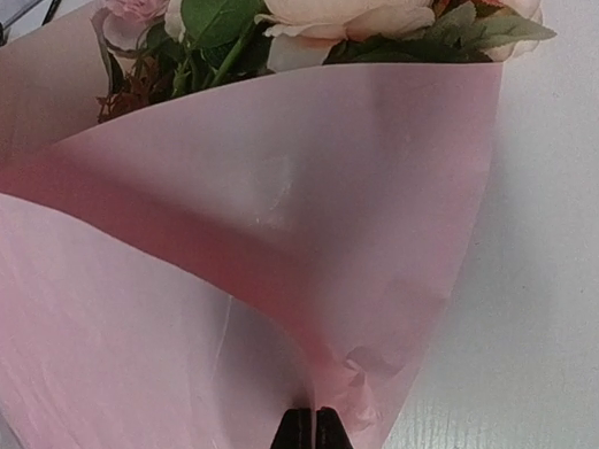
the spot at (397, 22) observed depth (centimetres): 13.4
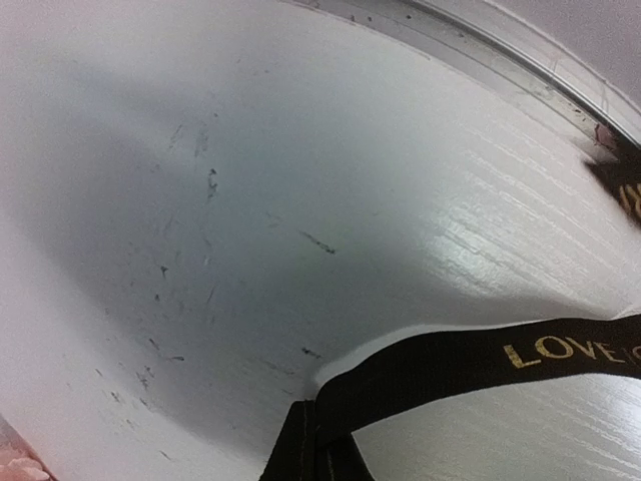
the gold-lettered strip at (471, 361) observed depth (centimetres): 8.2
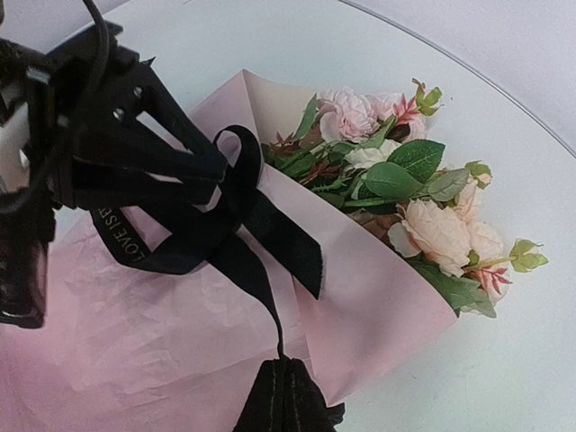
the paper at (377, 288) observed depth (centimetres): 17.7
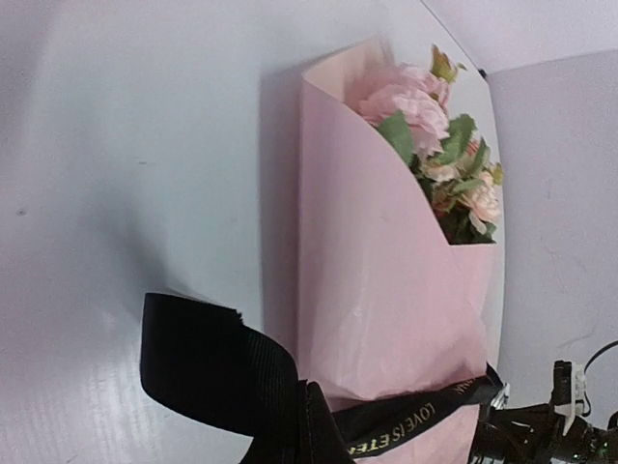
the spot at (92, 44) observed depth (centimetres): 12.3
